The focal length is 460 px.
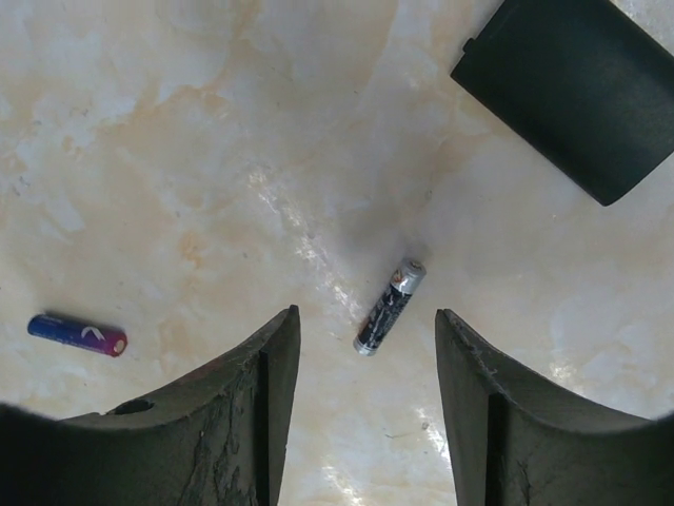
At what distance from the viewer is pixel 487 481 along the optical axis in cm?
7.7

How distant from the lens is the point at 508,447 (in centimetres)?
6.5

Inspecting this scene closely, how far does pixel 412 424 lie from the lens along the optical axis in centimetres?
19.6

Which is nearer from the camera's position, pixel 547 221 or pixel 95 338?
pixel 547 221

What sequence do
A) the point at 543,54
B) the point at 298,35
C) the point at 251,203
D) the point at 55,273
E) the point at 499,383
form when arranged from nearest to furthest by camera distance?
1. the point at 499,383
2. the point at 543,54
3. the point at 298,35
4. the point at 251,203
5. the point at 55,273

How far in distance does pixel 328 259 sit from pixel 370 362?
48 mm

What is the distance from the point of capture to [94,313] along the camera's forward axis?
0.712 feet

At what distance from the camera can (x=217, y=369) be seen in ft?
0.318

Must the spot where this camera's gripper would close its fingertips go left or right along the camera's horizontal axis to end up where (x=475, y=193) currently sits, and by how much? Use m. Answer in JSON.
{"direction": "right", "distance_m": 0.036}

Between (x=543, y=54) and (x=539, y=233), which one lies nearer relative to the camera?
(x=543, y=54)

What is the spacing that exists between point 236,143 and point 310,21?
4.8 centimetres

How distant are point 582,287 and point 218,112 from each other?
0.456 ft

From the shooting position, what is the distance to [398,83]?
0.457 ft

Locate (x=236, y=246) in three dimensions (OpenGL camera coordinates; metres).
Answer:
(-0.038, 0.003, -0.181)

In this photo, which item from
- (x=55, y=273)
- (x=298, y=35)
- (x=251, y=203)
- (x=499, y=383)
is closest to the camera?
(x=499, y=383)

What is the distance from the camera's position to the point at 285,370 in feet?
0.403

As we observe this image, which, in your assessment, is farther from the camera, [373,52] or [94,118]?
[94,118]

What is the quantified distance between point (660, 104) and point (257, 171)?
126 millimetres

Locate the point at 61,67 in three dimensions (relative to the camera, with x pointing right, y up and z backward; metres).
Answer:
(-0.096, 0.065, -0.169)

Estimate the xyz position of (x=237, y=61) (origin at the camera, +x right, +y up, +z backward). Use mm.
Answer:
(-32, 62, -150)

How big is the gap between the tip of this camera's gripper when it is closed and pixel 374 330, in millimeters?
26

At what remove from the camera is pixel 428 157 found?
0.146 meters

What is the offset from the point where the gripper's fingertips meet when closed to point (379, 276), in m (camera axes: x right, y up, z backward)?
(0.006, 0.013, -0.021)

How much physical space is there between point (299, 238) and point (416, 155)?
0.176 feet

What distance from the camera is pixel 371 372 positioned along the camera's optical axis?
0.190 meters

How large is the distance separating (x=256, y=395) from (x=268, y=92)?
10.1 cm

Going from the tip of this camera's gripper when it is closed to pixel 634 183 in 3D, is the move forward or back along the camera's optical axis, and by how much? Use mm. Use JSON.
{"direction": "back", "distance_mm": 26}
